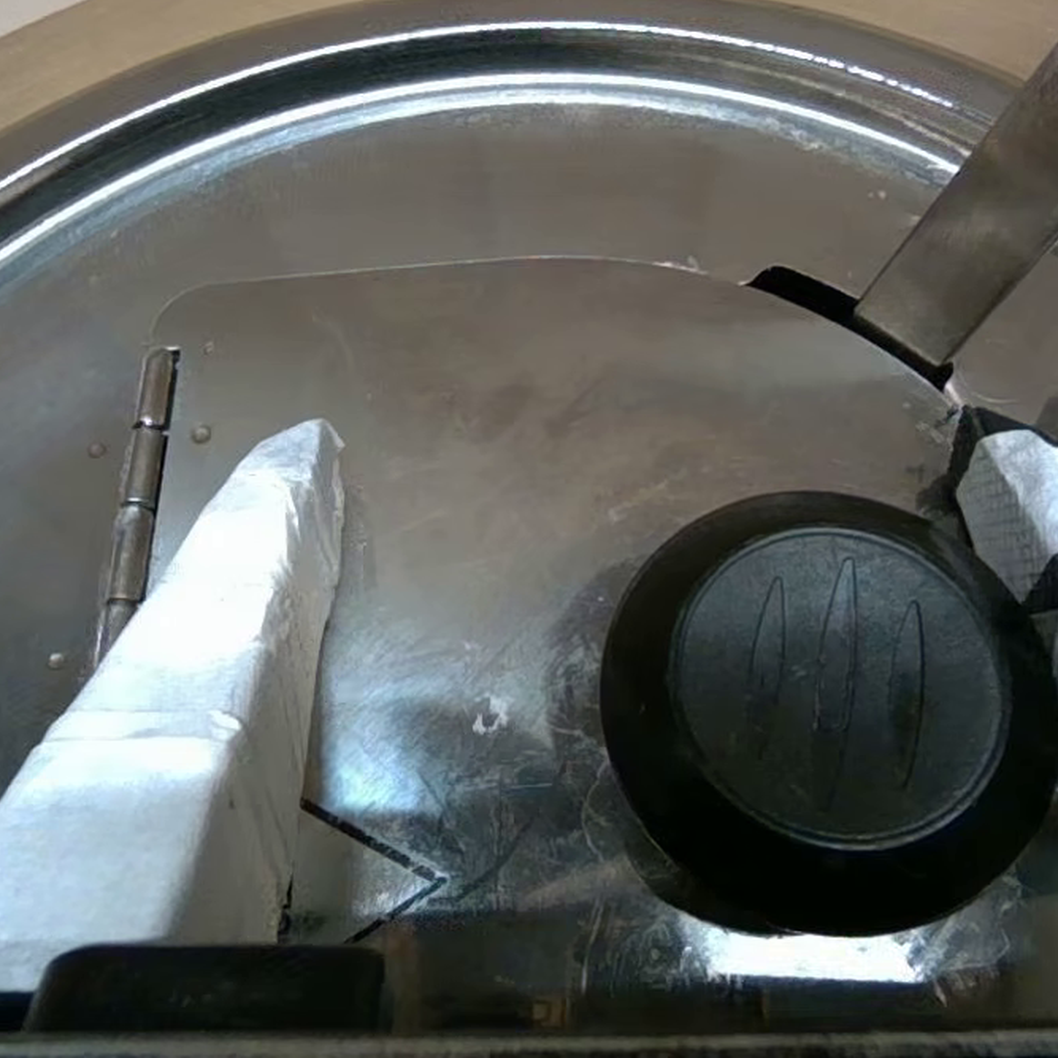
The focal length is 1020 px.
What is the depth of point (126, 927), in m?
0.061
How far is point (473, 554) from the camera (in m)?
0.117
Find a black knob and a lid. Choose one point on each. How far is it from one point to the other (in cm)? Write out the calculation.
Black knob: at (838, 709), depth ≈ 9.0 cm
Lid: at (503, 360), depth ≈ 12.9 cm
Offset across the image ≈ 4.8 cm
Depth offset = 12.9 - 9.0 = 3.9 cm
Distance = √(offset across the image² + depth offset²) = √(4.8² + 3.9²) = 6.2 cm
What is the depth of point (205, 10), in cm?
16.5
